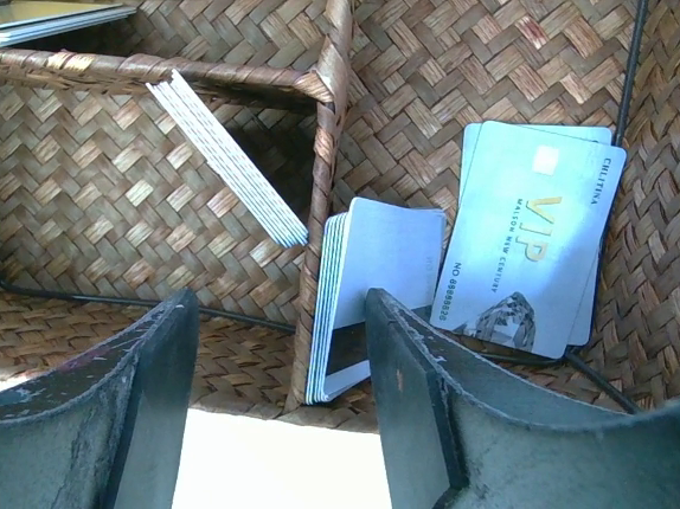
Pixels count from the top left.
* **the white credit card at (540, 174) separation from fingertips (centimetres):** 11.7
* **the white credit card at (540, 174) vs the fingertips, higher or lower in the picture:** higher
